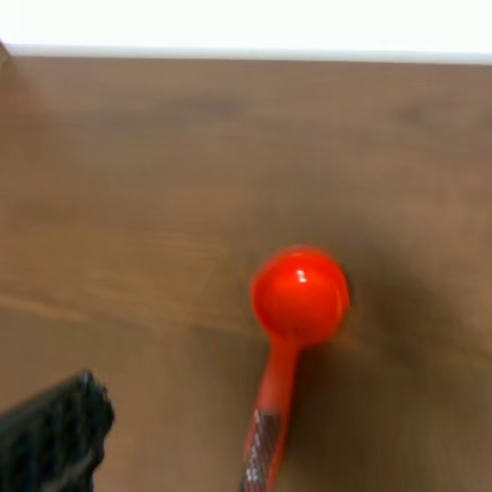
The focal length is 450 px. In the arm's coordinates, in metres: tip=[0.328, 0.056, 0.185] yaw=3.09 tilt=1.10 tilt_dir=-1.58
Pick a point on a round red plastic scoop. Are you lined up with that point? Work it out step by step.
Round red plastic scoop: at (298, 286)
Going straight down, the gripper lands: below the picture
Gap right in the picture ≈ -0.021 m
Gap up in the picture ≈ 0.133 m
Picture right, in the arm's axes = (cos(yaw), sin(yaw)) = (cos(3.09), sin(3.09)) = (-0.999, 0.052)
Picture up, in the arm's axes = (-sin(yaw), cos(yaw)) = (-0.052, -0.999)
Move = gap right * picture right + gap up * picture up = -0.021 * (-0.999, 0.052) + 0.133 * (-0.052, -0.999) = (0.014, -0.134) m
Goal = tip + move = (0.328, 0.056) + (0.014, -0.134) = (0.342, -0.078) m
Distance to move = sqrt(0.014^2 + (-0.134)^2) = 0.135 m
Lined up (within 0.02 m)? 0.135 >= 0.02, so no
